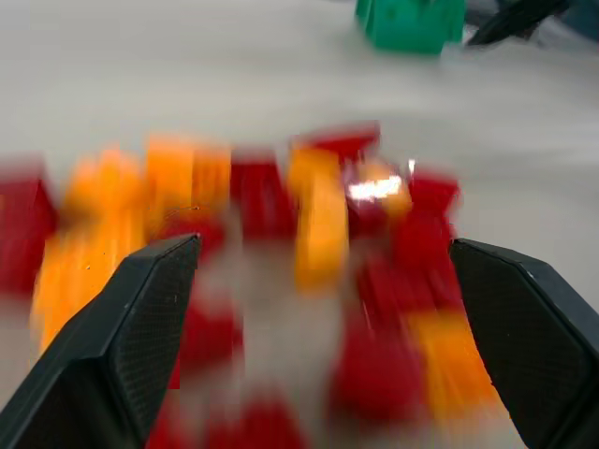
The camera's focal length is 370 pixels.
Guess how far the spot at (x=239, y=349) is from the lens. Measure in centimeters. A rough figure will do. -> About 15 centimeters
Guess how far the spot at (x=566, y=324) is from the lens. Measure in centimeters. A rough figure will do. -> About 6 centimeters
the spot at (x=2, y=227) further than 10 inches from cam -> No
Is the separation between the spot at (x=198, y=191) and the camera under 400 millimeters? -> Yes
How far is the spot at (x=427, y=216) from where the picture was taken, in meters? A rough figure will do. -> About 0.21 meters
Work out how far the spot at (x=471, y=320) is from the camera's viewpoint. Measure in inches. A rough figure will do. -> About 4 inches
